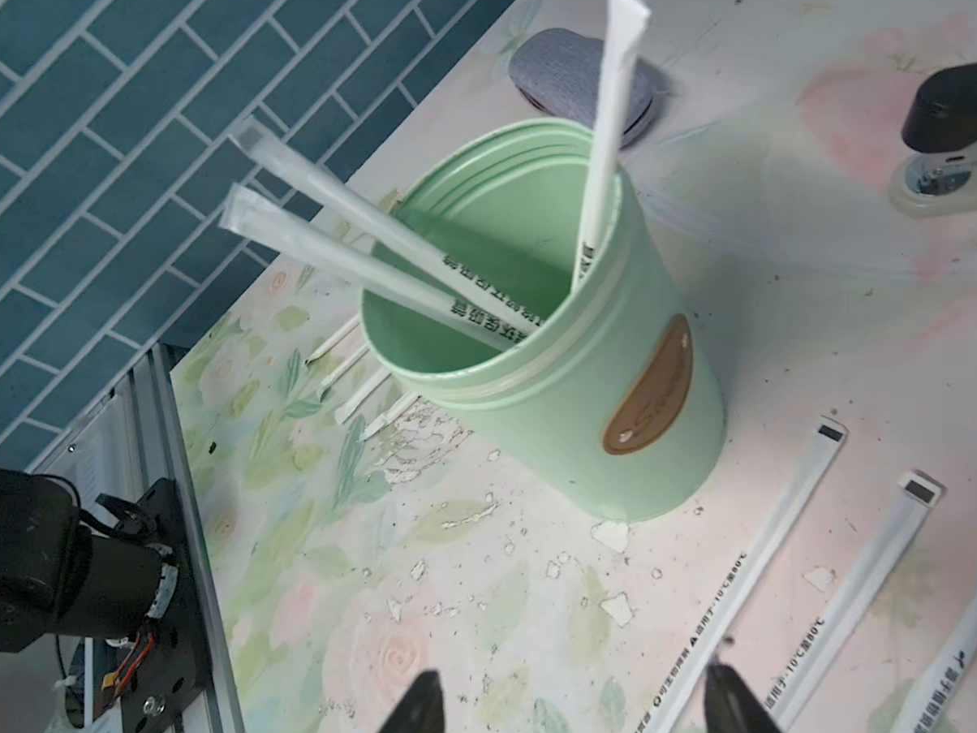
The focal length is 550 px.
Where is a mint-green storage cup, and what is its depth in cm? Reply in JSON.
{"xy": [598, 401], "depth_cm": 19.2}
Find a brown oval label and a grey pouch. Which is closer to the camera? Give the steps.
Brown oval label: at (647, 414), depth ≈ 21.3 cm
Grey pouch: at (555, 66), depth ≈ 43.6 cm
Comparison: 21.3 < 43.6
Closer: brown oval label
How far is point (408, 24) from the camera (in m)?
0.604
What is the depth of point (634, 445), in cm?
22.1
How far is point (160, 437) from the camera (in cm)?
53.3
